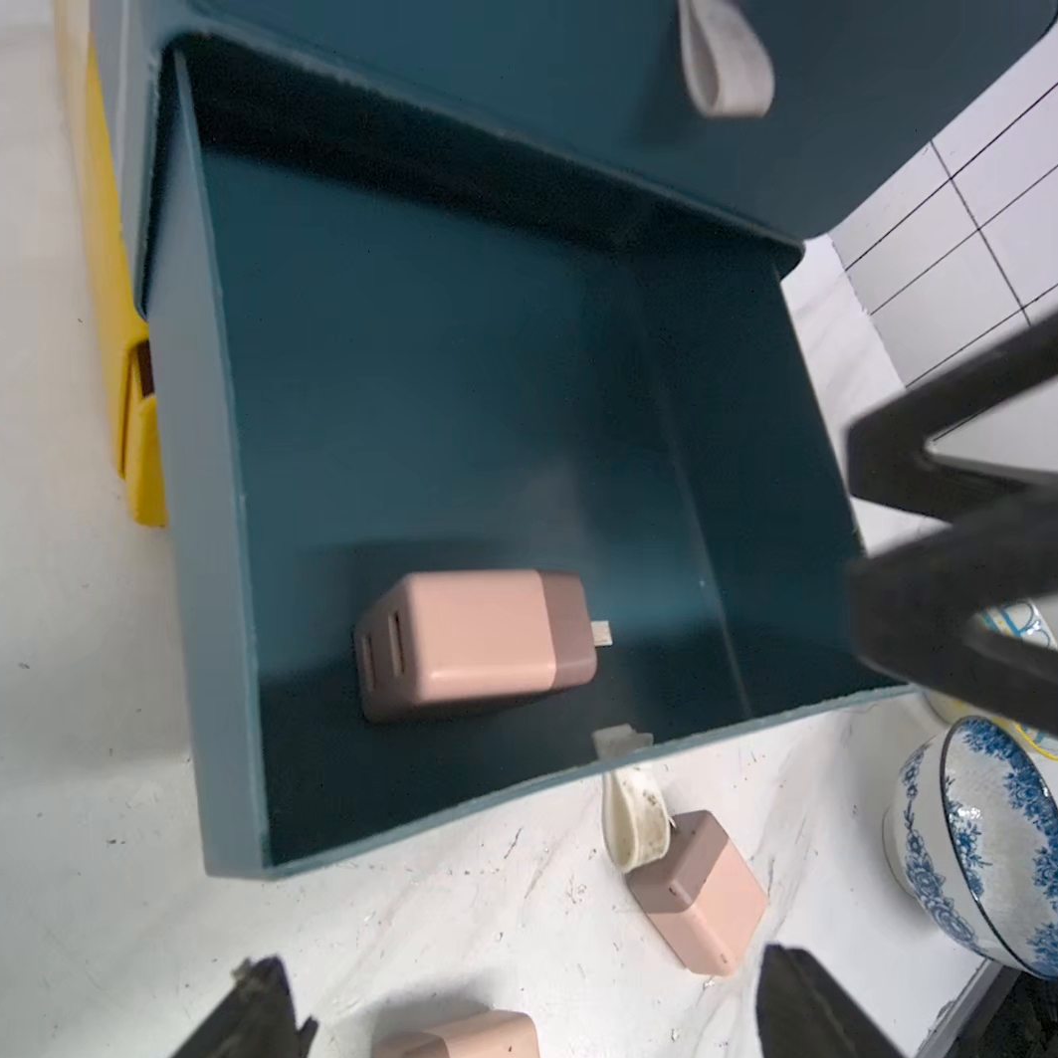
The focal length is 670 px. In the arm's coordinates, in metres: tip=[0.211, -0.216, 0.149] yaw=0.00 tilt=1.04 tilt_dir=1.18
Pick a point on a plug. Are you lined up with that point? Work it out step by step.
Plug: at (467, 640)
Going straight down, the gripper lands at: (258, 963)
Offset right in the image: about 0.001 m
Offset up in the image: about 0.054 m
Image right, in the arm's axes = (cos(yaw), sin(yaw)) = (cos(0.00), sin(0.00)) = (1.000, 0.000)
Image up, in the arm's axes = (-sin(yaw), cos(yaw)) = (0.000, 1.000)
Move = offset right * image right + offset up * image up = 0.001 * (1.000, 0.000) + 0.054 * (0.000, 1.000) = (0.001, 0.054) m
New position = tip + move = (0.211, -0.216) + (0.001, 0.054) = (0.212, -0.162) m
Length of the move = sqrt(0.001^2 + 0.054^2) = 0.054 m
Lined up (within 0.02 m)? 0.054 >= 0.02, so no
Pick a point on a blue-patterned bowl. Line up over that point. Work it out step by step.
Blue-patterned bowl: at (952, 860)
Going straight down, the gripper lands at: (258, 963)
Offset right in the image: about 0.303 m
Offset up in the image: about 0.038 m
Image right, in the arm's axes = (cos(yaw), sin(yaw)) = (cos(0.00), sin(0.00)) = (1.000, 0.000)
Image up, in the arm's axes = (-sin(yaw), cos(yaw)) = (0.000, 1.000)
Move = offset right * image right + offset up * image up = 0.303 * (1.000, 0.000) + 0.038 * (0.000, 1.000) = (0.303, 0.038) m
New position = tip + move = (0.211, -0.216) + (0.303, 0.038) = (0.514, -0.178) m
Length of the move = sqrt(0.303^2 + 0.038^2) = 0.305 m
Lined up to begin with (within 0.02 m)? 0.305 >= 0.02, so no
